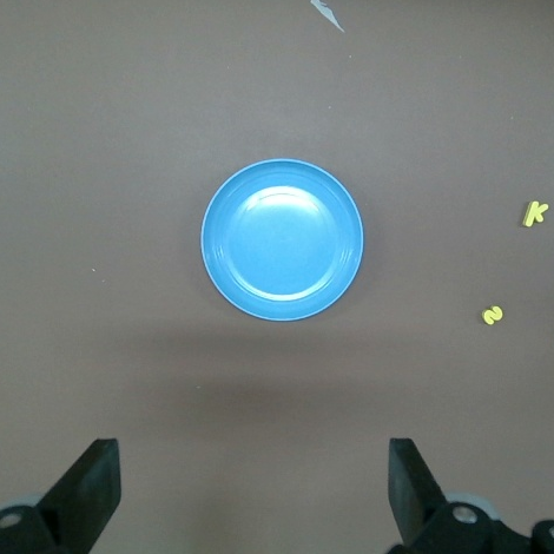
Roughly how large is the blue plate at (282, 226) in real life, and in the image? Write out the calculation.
Physical size ≈ 19.6 cm
Opposite edges: (282, 159), (282, 320)
Size in the image = 320 - 159 = 161 px
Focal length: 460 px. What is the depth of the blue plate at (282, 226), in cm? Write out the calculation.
Depth = focal length * physical size / size in the image = 460 * 19.6 / 161 = 56.0 cm
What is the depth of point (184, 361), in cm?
59.6
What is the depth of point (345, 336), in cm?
59.8
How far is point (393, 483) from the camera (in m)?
0.144
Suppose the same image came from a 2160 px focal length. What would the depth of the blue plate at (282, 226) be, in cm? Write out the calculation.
Depth = focal length * physical size / size in the image = 2160 * 19.6 / 161 = 263.0 cm
